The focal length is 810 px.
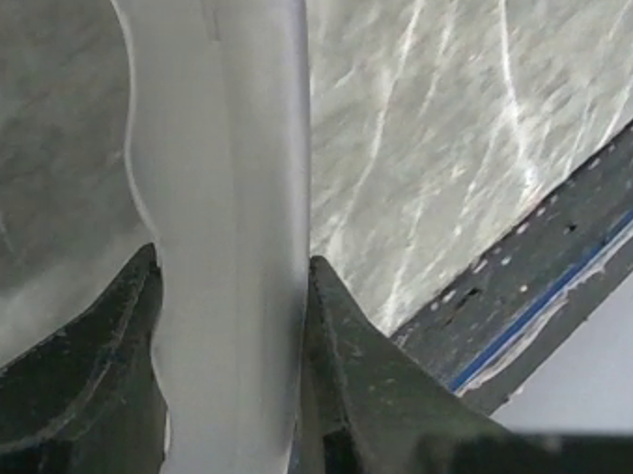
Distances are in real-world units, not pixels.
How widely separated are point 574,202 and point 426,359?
84mm

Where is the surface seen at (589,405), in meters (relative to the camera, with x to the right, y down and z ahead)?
(0.164, 0.101, 0.503)

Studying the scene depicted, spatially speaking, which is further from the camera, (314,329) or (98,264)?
(98,264)

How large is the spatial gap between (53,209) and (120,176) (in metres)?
0.014

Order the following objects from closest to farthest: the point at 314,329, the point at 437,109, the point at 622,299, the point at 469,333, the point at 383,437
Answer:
the point at 383,437 < the point at 314,329 < the point at 437,109 < the point at 469,333 < the point at 622,299

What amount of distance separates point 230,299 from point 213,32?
48mm

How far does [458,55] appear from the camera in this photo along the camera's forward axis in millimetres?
203

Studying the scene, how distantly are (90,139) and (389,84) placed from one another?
79mm

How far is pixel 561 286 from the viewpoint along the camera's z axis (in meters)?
0.344

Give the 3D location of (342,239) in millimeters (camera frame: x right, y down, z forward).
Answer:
(7, 0, 214)

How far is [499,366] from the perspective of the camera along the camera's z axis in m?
0.335

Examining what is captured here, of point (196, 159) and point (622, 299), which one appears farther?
point (622, 299)

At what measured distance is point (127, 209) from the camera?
0.154m

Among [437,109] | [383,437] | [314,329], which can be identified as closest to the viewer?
[383,437]

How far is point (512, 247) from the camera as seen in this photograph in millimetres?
294

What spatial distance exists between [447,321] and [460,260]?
0.093ft

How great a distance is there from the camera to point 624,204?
1.155 ft

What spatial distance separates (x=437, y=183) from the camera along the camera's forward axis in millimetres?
233

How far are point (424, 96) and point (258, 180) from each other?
0.073m

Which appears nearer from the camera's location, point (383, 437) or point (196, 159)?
point (383, 437)

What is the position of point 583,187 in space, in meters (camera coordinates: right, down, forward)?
(0.101, -0.019, 0.310)

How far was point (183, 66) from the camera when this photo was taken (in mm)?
135

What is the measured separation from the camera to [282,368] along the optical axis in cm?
15.0
